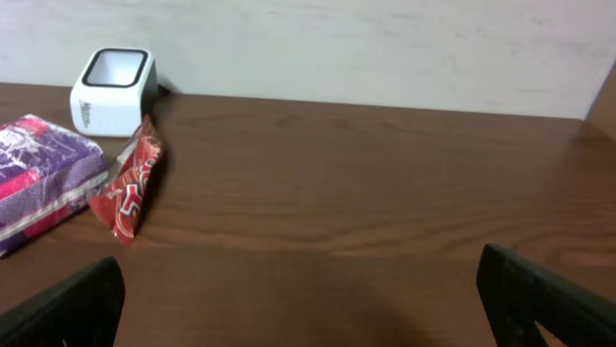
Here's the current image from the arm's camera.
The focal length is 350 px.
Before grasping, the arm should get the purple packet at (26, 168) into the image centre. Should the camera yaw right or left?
Left

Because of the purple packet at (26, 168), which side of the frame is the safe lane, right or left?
Right

